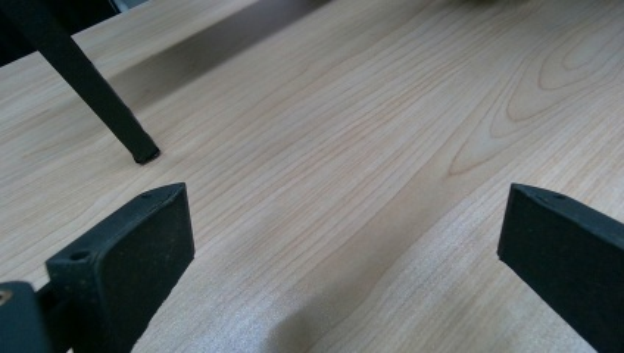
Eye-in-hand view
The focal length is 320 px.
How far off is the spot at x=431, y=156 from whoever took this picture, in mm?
156 mm
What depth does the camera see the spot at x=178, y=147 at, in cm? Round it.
20 cm
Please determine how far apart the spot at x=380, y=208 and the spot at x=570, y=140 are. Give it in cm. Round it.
9 cm
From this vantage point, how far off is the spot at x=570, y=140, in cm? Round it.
15 cm
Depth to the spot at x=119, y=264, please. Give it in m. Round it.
0.06 m
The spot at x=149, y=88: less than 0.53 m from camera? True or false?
True
